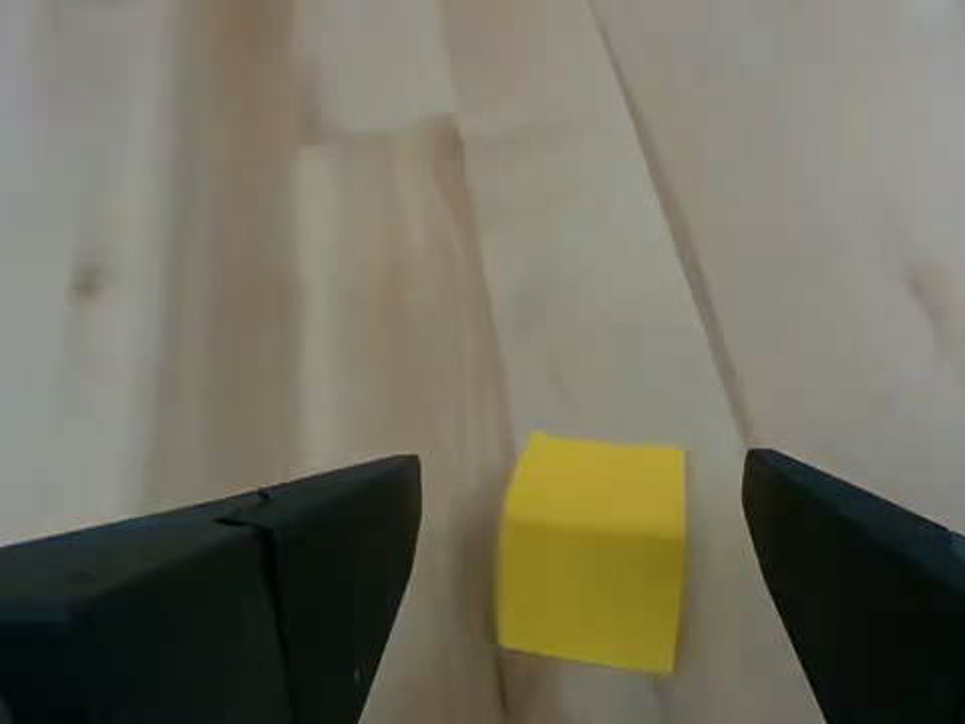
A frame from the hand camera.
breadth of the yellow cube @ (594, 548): 3.1 centimetres
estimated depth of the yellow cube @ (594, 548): 10.6 centimetres
